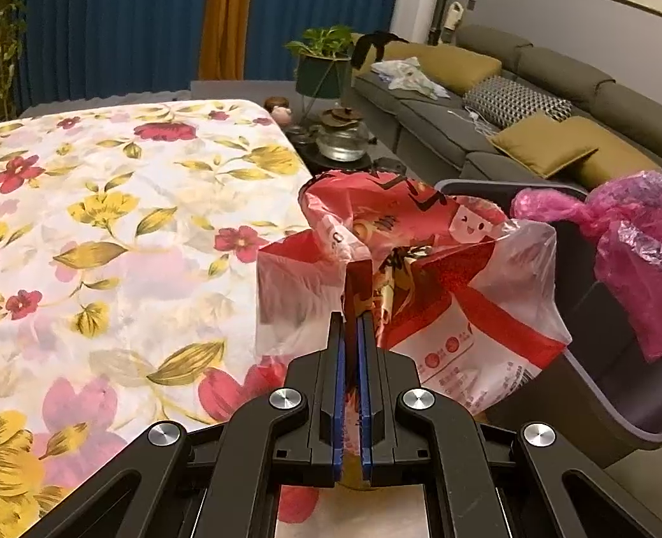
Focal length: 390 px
Report the depth value at pixel <374, 122>.
Answer:
228 centimetres.
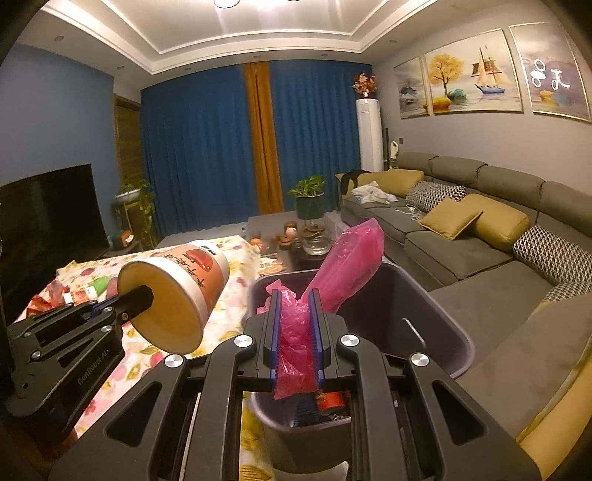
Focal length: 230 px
Report the depth value at pixel <202, 95>.
Answer:
261 centimetres.
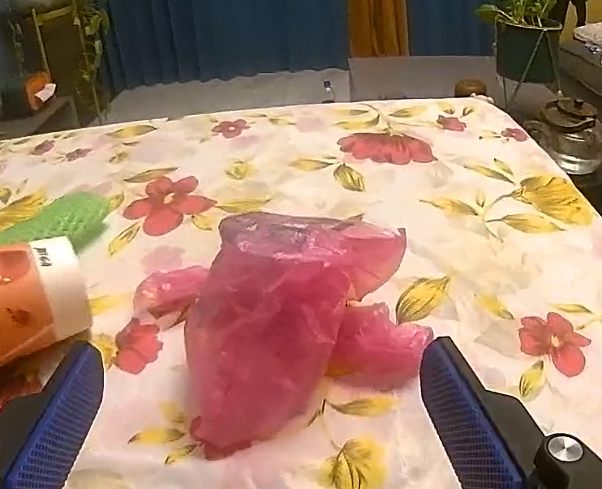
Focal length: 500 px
Report the depth value at pixel <572, 51>.
Answer:
199 centimetres.
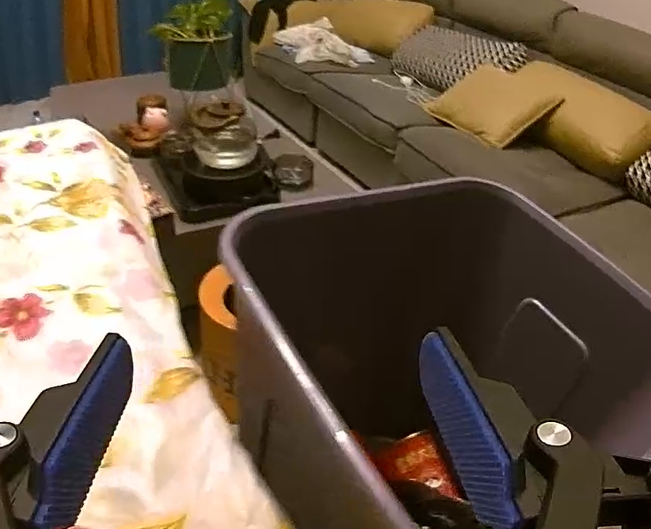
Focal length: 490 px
Report the depth value at pixel <620, 207>.
Answer:
127 centimetres.
